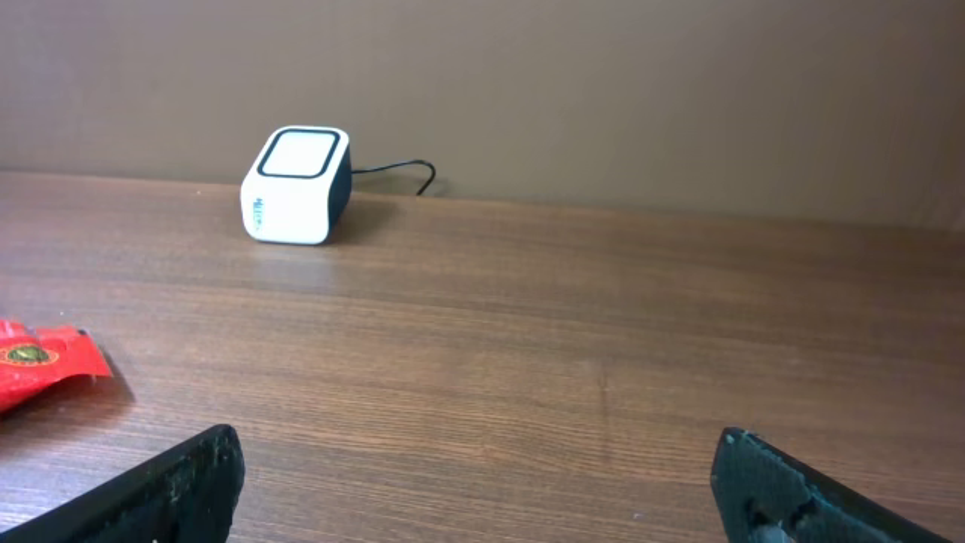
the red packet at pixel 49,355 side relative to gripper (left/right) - left
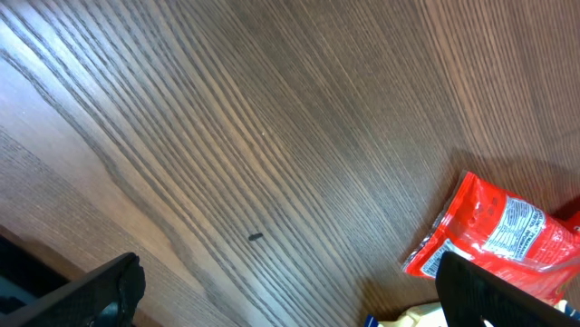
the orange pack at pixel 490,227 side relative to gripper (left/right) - right
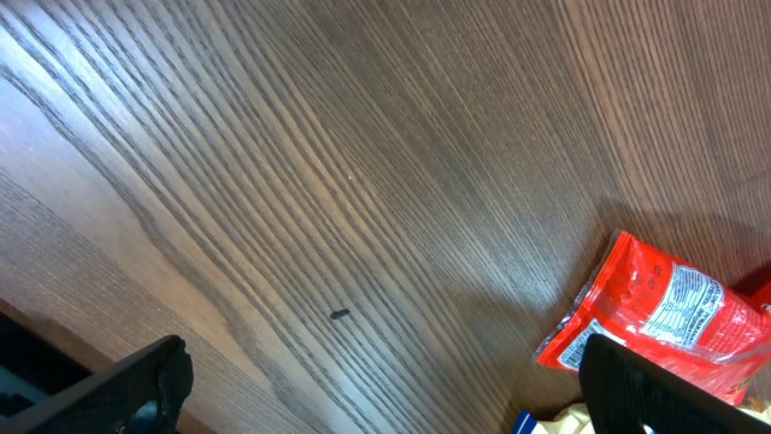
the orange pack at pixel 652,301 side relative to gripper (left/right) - right
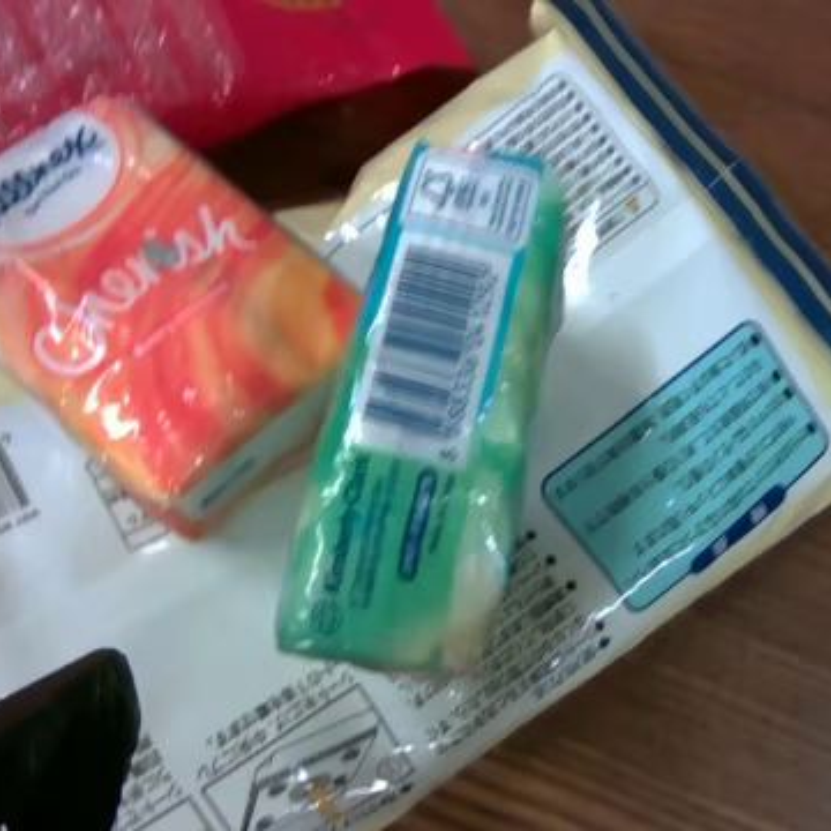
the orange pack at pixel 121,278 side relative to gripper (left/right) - left
